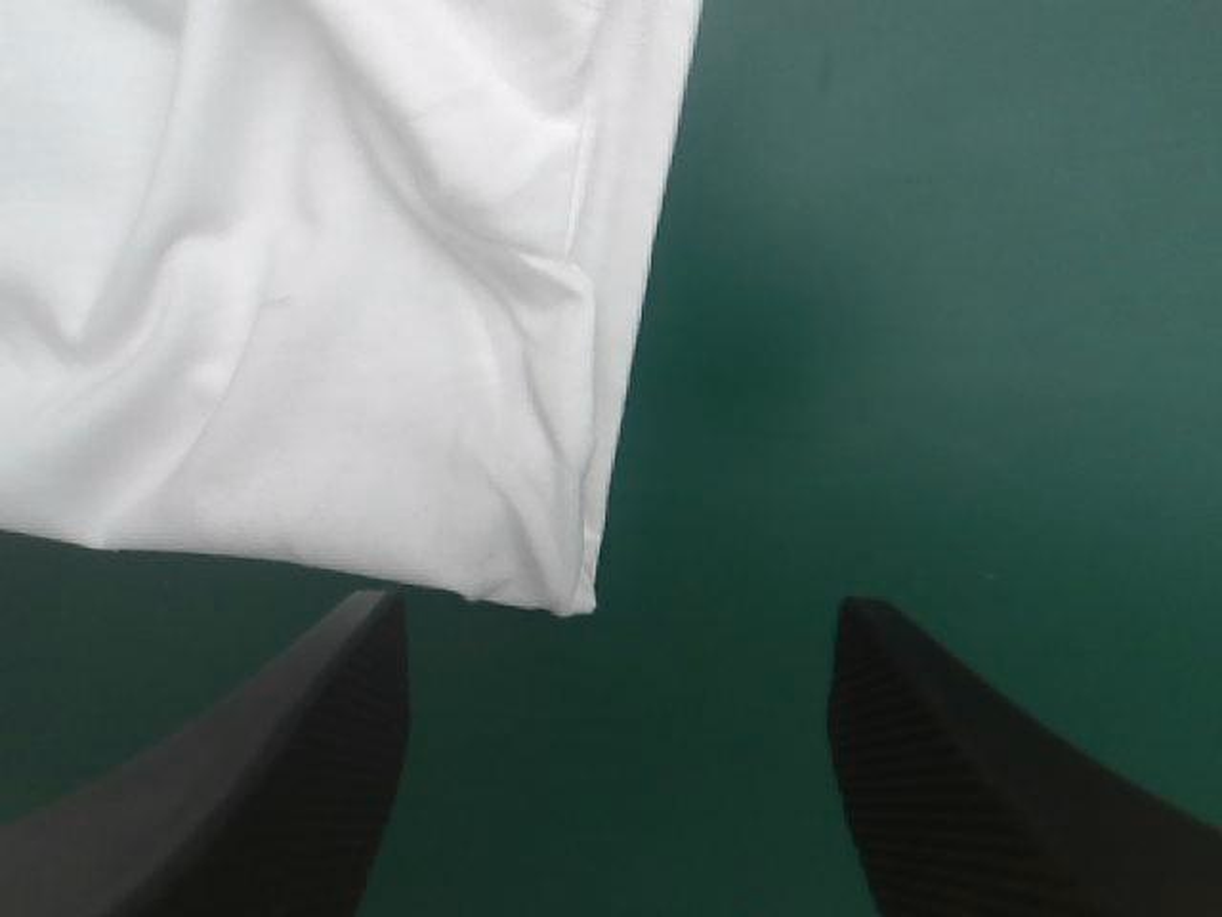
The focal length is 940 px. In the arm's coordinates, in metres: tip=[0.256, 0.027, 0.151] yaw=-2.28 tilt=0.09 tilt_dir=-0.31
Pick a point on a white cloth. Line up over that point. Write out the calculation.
White cloth: pixel (325, 243)
Going straight down, the gripper lands at: (628, 466)
Gap right in the image ≈ -0.058 m
Gap up in the image ≈ 0.045 m
Image right, in the arm's axes = (cos(yaw), sin(yaw)) = (cos(-2.28), sin(-2.28)) = (-0.651, -0.759)
Image up, in the arm's axes = (-sin(yaw), cos(yaw)) = (0.759, -0.651)
Move = gap right × image right + gap up × image up = -0.058 × (-0.651, -0.759) + 0.045 × (0.759, -0.651) = (0.072, 0.015) m
Goal = tip + move = (0.256, 0.027) + (0.072, 0.015) = (0.328, 0.042) m
Distance to move = √(0.072² + 0.015²) = 0.074 m
Lined up to begin with (within 0.02 m)? 0.074 ≥ 0.02, so no
